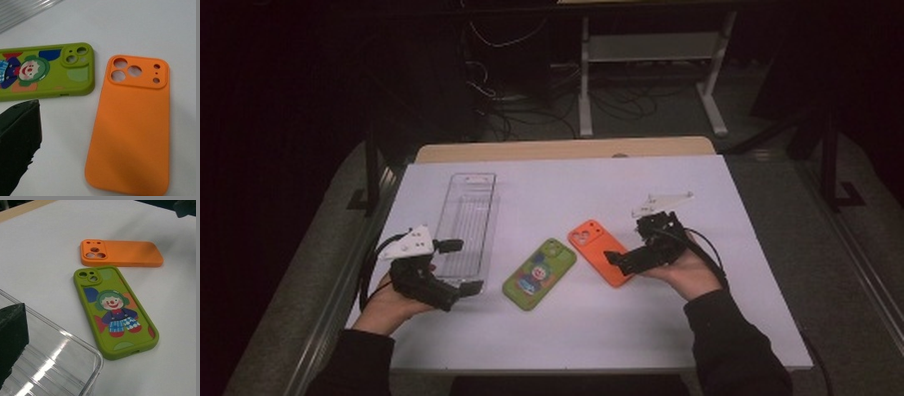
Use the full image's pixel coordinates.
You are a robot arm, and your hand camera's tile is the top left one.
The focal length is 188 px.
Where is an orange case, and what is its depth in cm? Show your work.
Pixel: (134, 125)
Edge pixels: (95, 122), (169, 129)
Apparent span = sqrt((169 - 95)^2 + (129 - 122)^2) = 74 px
Physical span: about 7.4 cm
Distance = focal length * physical span / apparent span = 188 * 7.4 / 74 = 18.8 cm
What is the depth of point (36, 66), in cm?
23.3
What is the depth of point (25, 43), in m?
0.27
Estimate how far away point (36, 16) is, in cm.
30.1
